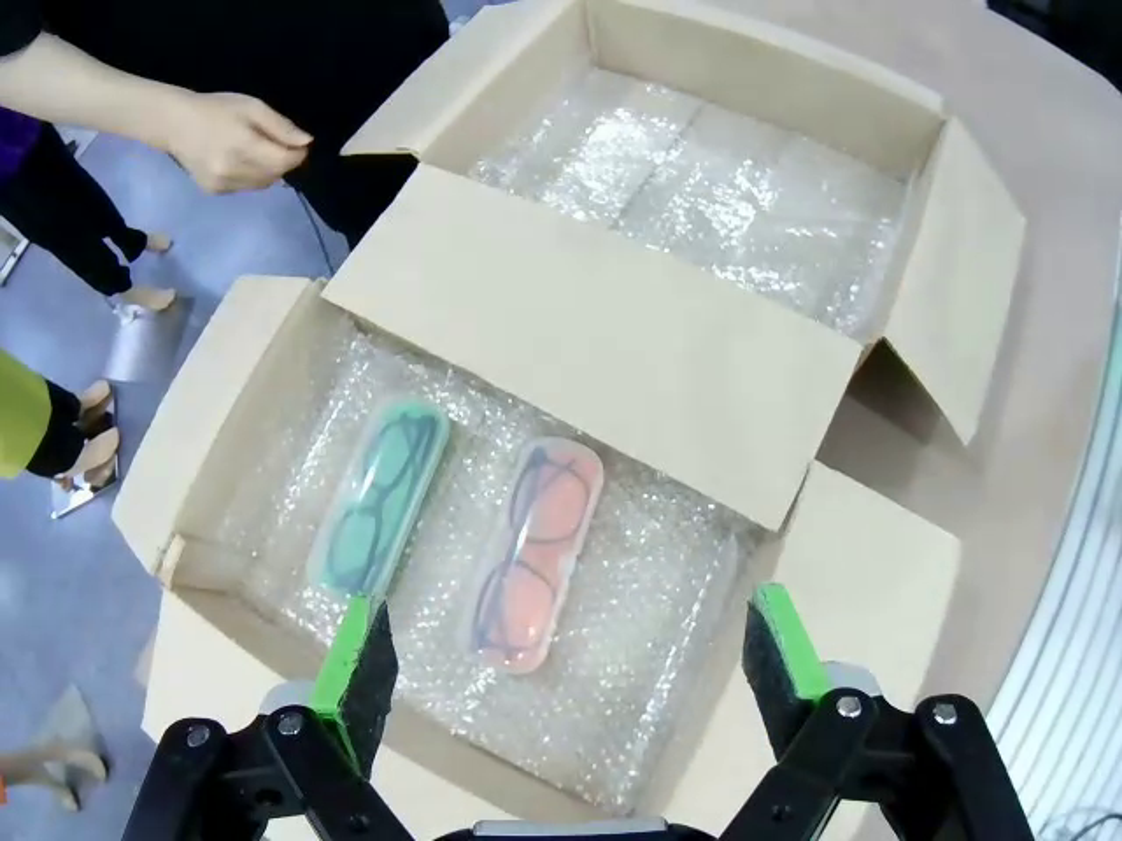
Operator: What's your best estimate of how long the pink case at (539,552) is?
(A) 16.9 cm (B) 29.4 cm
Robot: A
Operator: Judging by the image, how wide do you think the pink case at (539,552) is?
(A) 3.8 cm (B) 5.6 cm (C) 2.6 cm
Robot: B
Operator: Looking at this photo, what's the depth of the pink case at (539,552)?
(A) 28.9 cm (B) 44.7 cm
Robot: B
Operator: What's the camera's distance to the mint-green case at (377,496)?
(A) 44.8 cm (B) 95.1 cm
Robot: A
